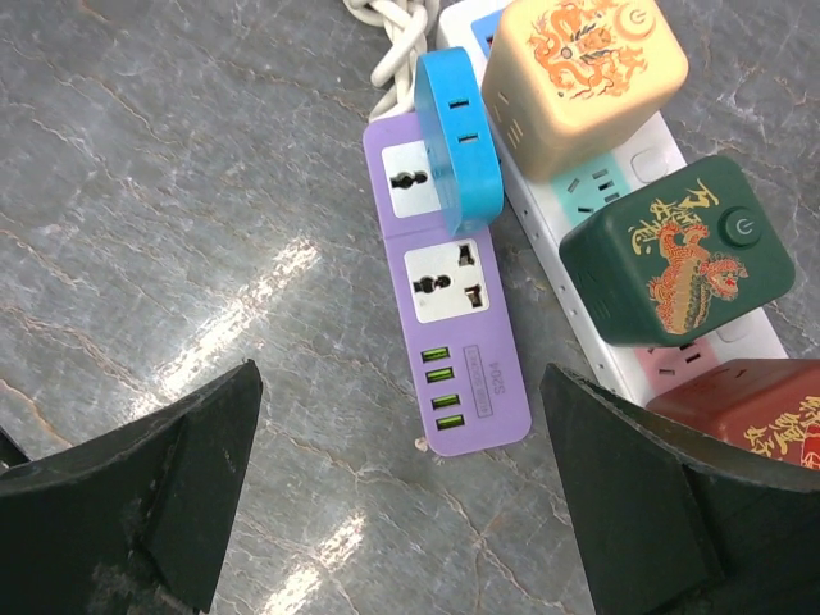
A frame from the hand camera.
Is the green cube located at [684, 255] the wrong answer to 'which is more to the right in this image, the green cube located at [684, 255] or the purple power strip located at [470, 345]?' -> no
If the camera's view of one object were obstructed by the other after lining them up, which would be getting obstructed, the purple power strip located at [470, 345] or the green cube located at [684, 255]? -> the purple power strip
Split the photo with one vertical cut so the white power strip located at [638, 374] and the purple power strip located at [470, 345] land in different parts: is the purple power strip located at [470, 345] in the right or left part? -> left
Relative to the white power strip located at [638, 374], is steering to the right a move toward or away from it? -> toward
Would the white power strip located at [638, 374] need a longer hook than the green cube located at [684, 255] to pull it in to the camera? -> yes
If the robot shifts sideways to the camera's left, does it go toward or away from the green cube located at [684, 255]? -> away from
